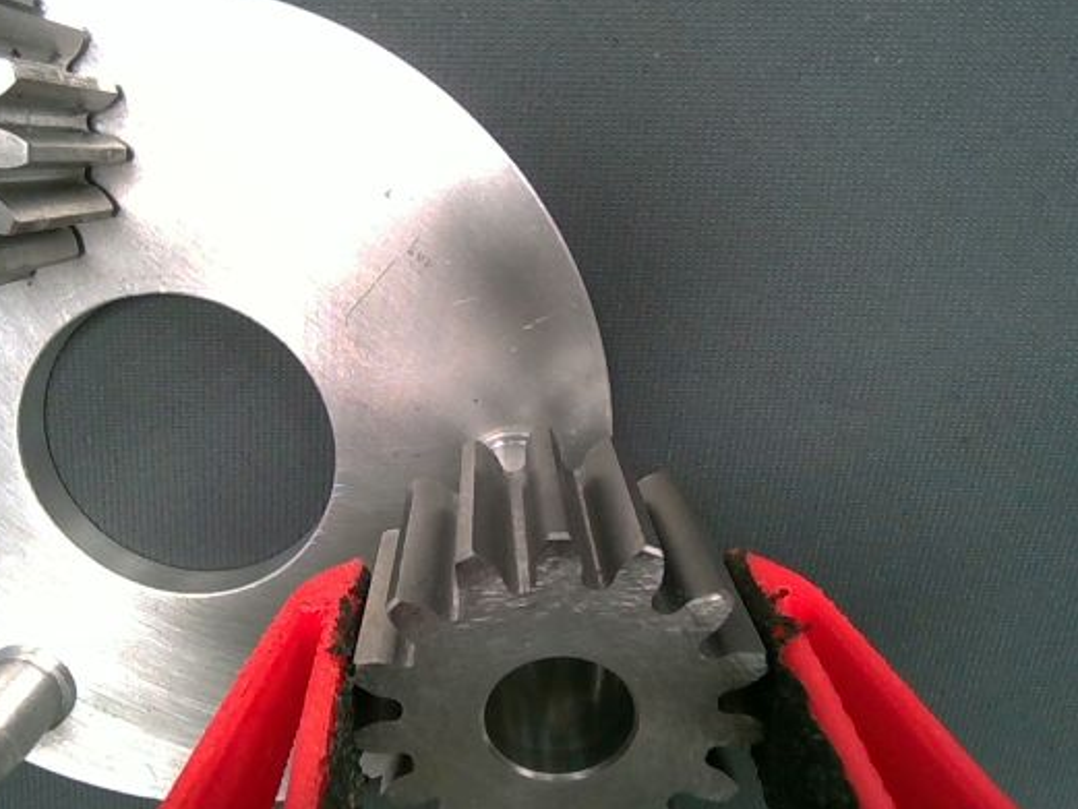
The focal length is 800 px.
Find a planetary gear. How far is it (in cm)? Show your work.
Location: (559, 636)
Edges: (364, 620), (748, 684)
Size in pixels = √((748 − 364)² + (684 − 620)²) = 389 px
Actual size ≈ 3.9 cm
Distance from the camera = focal length × actual size ÷ size in pixels = 800 × 3.9 ÷ 389 = 8.0 cm
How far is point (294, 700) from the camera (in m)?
0.077
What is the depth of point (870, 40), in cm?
11.7
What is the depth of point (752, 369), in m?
0.130
